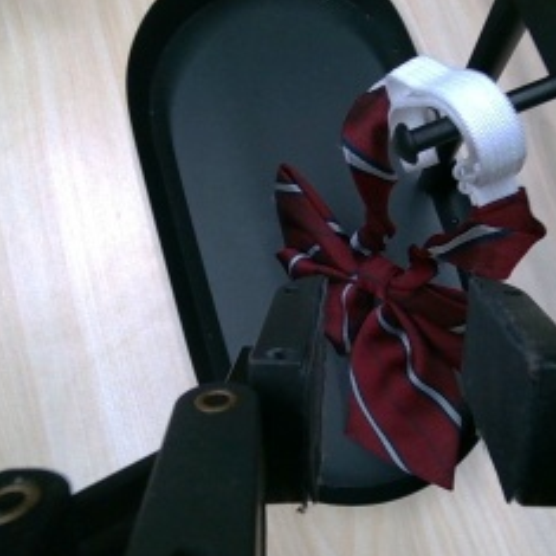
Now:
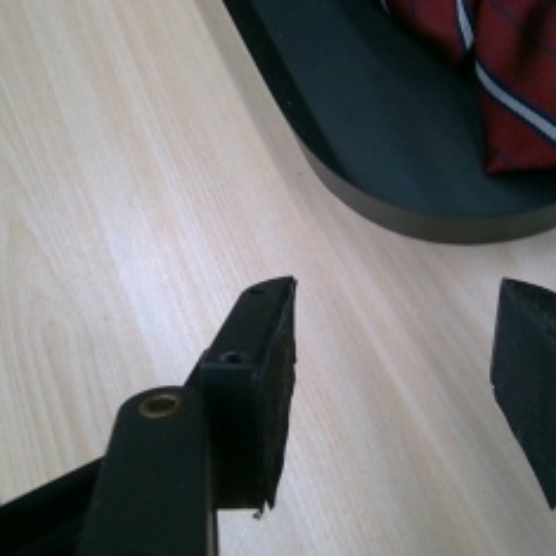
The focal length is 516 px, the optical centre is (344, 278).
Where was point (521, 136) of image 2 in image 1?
[368, 432]
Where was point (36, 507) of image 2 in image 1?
on the gripper
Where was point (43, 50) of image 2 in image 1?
[4, 225]
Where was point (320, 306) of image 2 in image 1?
hidden
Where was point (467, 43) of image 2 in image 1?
[346, 348]
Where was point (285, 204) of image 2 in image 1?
hidden
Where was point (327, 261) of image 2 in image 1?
hidden
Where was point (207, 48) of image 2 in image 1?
[150, 264]
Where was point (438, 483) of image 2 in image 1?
out of view
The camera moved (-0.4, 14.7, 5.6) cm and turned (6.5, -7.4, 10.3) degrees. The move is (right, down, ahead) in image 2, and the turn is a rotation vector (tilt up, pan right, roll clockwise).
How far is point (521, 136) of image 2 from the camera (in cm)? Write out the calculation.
Match in image 1: (368, 432)
Lens distortion: small
Without the rotation = (368, 432) rotated by (-6.5, 7.4, -10.3) degrees = (472, 488)
Parallax in y = 488 - 136 = 352 px
Pixels from centre = 488 - 278 = 210 px
Depth = (focal length * move down - pixels from centre * move ahead) / parallax = (516 * 14.7 - 210 * 5.6) / 352 = (7585.2 - 1176) / 352 = 6409.2 / 352 = 18.2 cm
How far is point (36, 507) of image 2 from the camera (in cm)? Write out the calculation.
Match in image 1: it moves with the camera, so can't triangulate
Depth ~ 6.0 cm
